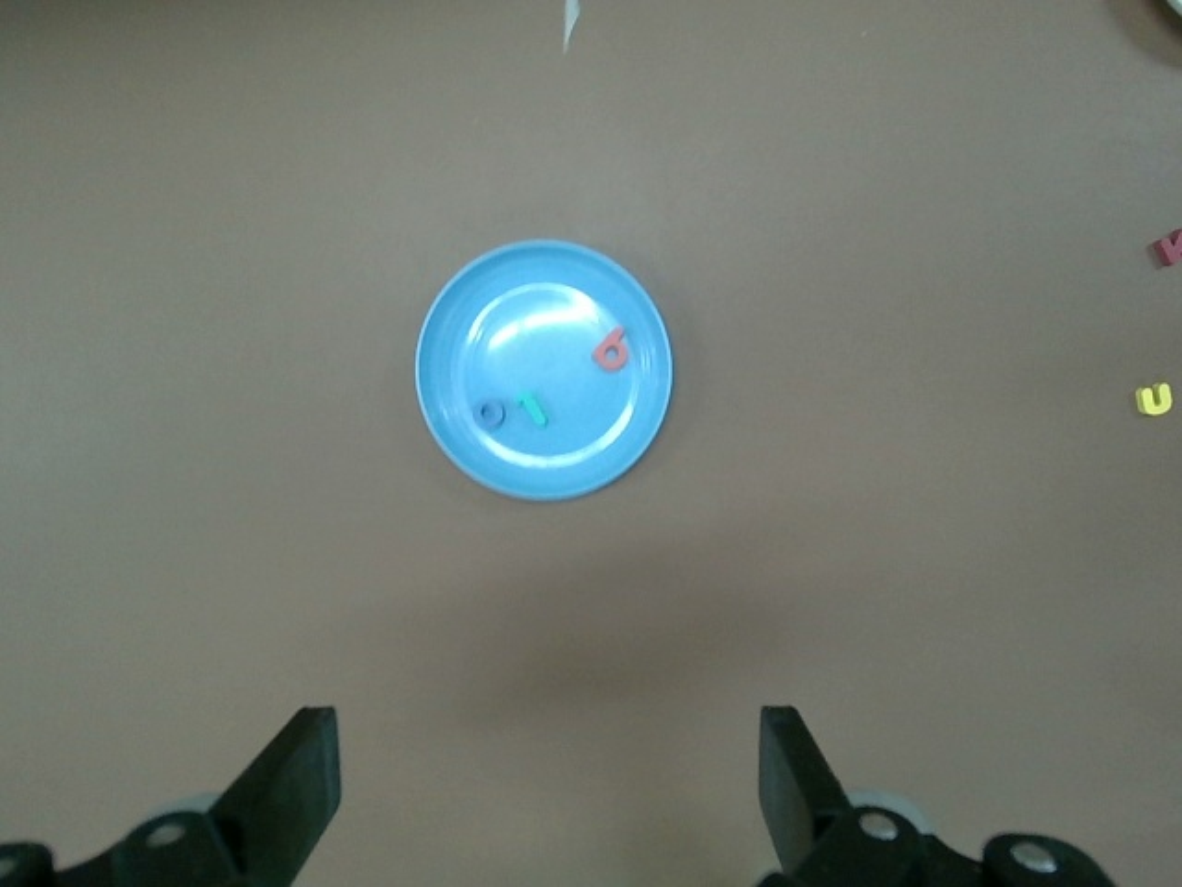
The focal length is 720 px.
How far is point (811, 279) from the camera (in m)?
0.57
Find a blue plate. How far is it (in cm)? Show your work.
Position in the image: (543, 361)
Edges: (453, 279), (634, 461)
Apparent size = √((634 − 453)² + (461 − 279)²) = 257 px
Physical size ≈ 19.9 cm
Depth = focal length × physical size ÷ apparent size = 720 × 19.9 ÷ 257 = 55.8 cm
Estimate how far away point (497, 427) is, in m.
0.57
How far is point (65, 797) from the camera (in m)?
0.60
